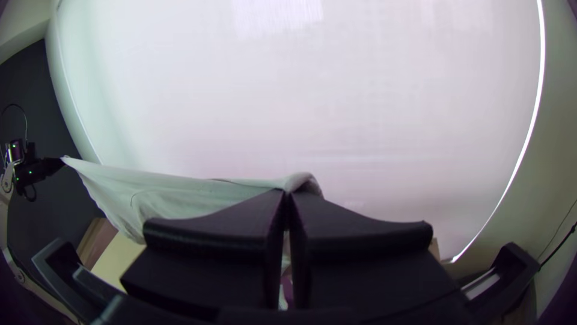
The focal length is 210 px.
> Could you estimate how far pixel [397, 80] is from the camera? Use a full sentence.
Relative to the camera, pixel [397, 80] sits at a depth of 32.3 centimeters.
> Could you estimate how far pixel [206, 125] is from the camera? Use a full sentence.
Relative to the camera, pixel [206, 125] sits at a depth of 47.4 centimeters.
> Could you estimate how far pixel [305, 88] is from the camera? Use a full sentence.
Relative to the camera, pixel [305, 88] sits at a depth of 37.5 centimeters.
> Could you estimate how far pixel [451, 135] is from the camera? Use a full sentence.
Relative to the camera, pixel [451, 135] sits at a depth of 34.1 centimeters.
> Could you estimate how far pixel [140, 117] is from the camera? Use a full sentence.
Relative to the camera, pixel [140, 117] sits at a depth of 52.2 centimeters.
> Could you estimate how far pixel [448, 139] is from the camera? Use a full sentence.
Relative to the camera, pixel [448, 139] sits at a depth of 34.8 centimeters.
